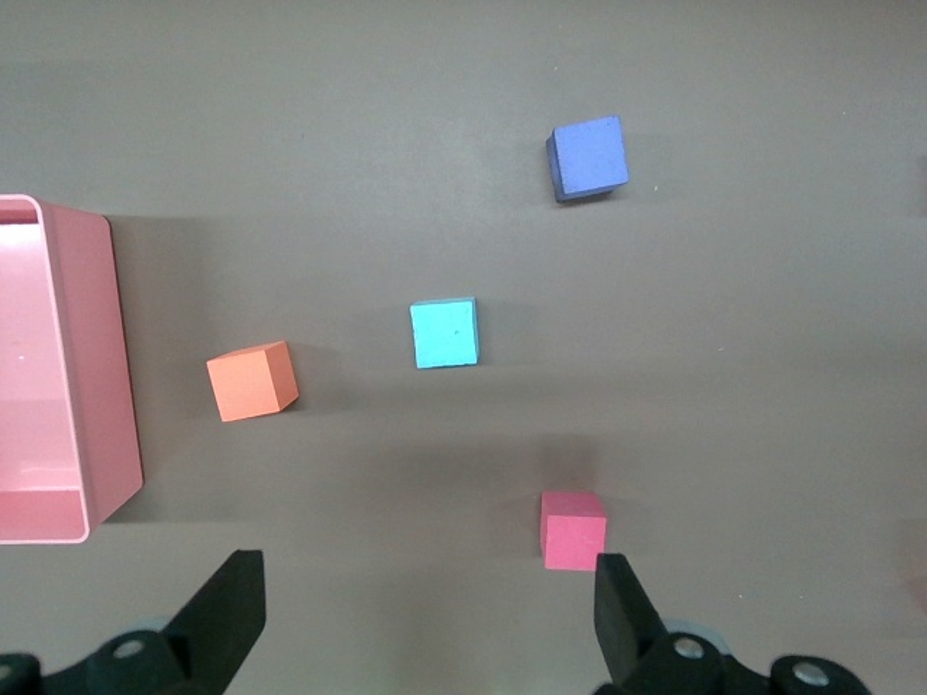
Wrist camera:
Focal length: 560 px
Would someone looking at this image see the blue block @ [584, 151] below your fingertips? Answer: no
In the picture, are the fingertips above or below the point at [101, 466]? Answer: below
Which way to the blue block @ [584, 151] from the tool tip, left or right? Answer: right
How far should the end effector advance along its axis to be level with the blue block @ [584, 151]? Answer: approximately 35 centimetres
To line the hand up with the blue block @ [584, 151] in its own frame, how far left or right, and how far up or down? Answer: 11 centimetres to the right, 21 centimetres up
